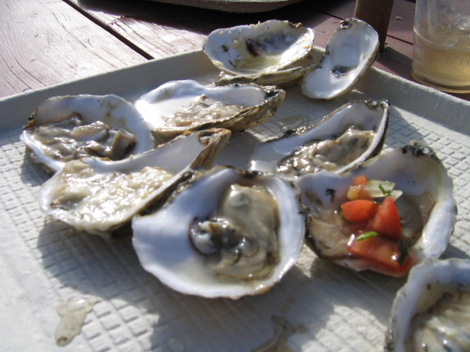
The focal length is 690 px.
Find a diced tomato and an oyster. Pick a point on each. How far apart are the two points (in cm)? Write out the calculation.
Diced tomato: at (381, 254), depth ≈ 25.6 cm
Oyster: at (125, 182), depth ≈ 28.6 cm
Difference in the image plane ≈ 10.3 cm
Depth difference = 28.6 - 25.6 = 3.0 cm
Straight-line distance = √(difference in the image plane² + depth difference²) = √(10.3² + 3.0²) = 10.7 cm
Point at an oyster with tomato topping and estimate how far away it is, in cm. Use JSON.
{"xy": [382, 211], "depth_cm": 26.0}
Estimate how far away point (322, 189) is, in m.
0.279
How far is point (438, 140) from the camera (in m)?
0.337
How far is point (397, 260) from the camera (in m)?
0.254
